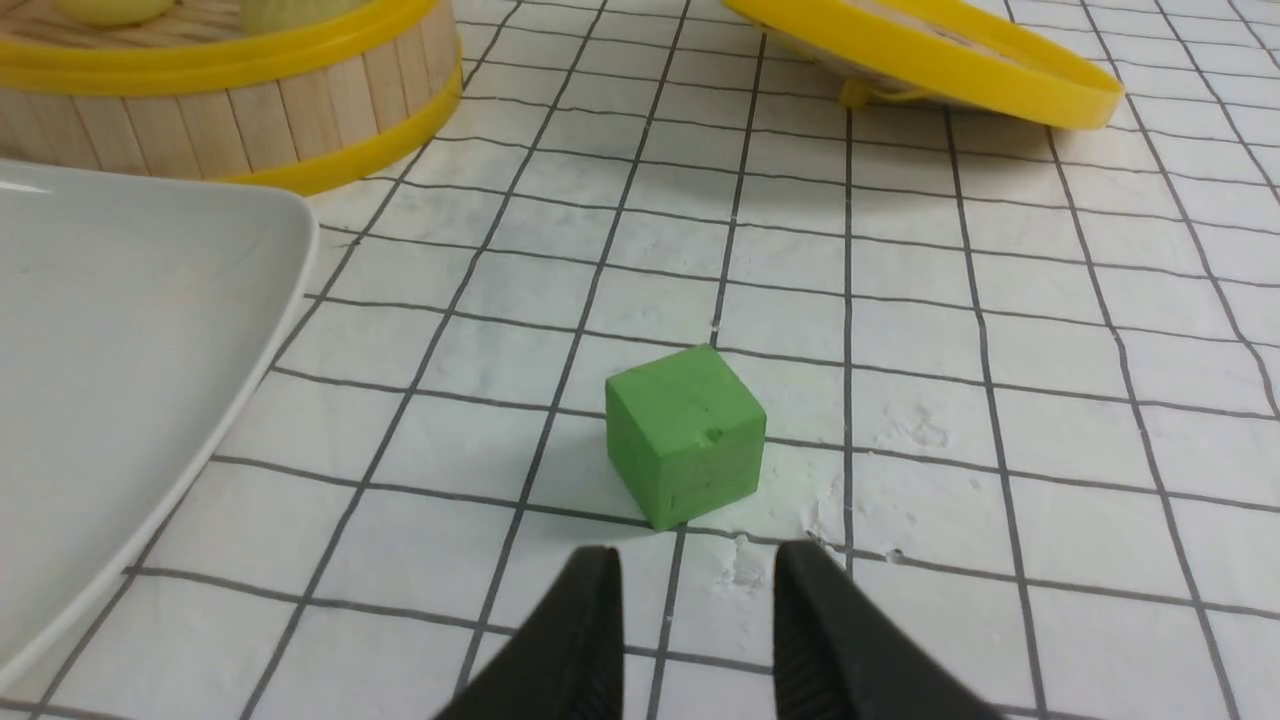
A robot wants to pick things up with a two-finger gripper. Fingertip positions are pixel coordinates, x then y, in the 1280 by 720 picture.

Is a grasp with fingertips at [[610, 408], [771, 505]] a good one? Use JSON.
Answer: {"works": true}

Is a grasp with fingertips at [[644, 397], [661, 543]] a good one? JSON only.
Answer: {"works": true}

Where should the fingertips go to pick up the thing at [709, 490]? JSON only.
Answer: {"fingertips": [[579, 410], [792, 518]]}

